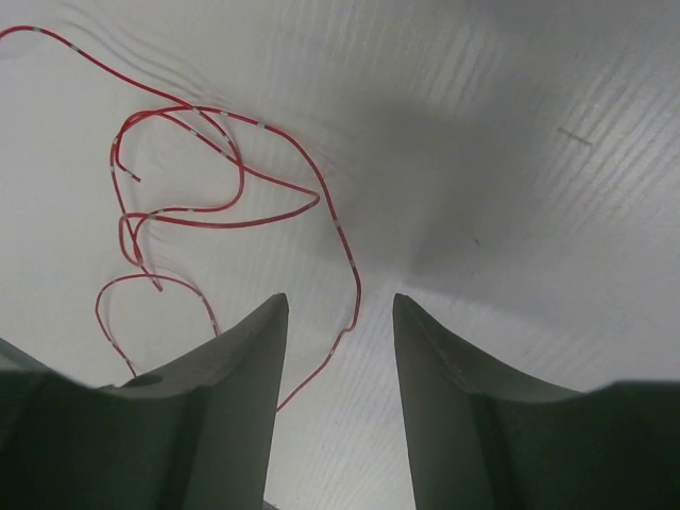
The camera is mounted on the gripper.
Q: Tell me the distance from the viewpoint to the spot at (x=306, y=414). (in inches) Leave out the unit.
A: 8.4
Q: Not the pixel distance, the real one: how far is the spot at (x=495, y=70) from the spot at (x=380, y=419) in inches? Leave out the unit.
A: 6.1
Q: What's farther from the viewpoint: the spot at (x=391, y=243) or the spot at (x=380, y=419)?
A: spot at (x=380, y=419)
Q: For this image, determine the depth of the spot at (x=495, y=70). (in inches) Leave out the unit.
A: 4.7
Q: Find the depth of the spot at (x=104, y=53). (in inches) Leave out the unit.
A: 6.4
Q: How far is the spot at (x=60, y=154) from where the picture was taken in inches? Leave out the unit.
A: 7.7
